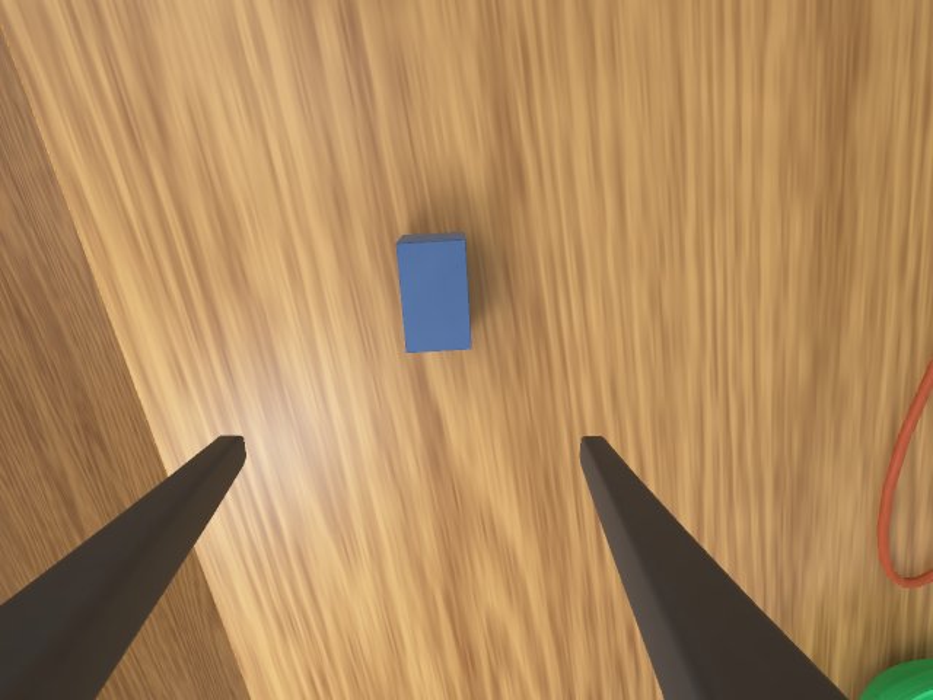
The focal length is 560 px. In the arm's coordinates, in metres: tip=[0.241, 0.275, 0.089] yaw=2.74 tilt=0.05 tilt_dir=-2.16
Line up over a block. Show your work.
Block: pixel (435, 292)
Where the gripper would land: (433, 315)
Error right in the picture ~ 0.001 m
Error up in the picture ~ 0.010 m
Picture right, in the arm's axes = (cos(yaw), sin(yaw)) = (cos(2.74), sin(2.74)) = (-0.920, 0.391)
Picture up, in the arm's axes = (-sin(yaw), cos(yaw)) = (-0.391, -0.920)
Move = error right * picture right + error up * picture up = 0.001 * (-0.920, 0.391) + 0.010 * (-0.391, -0.920) = (-0.005, -0.009) m
Goal = tip + move = (0.241, 0.275) + (-0.005, -0.009) = (0.236, 0.266) m
Length of the move = sqrt((-0.005)**2 + (-0.009)**2) = 0.010 m
Already lined up (within 0.02 m)? 0.010 < 0.02, so yes
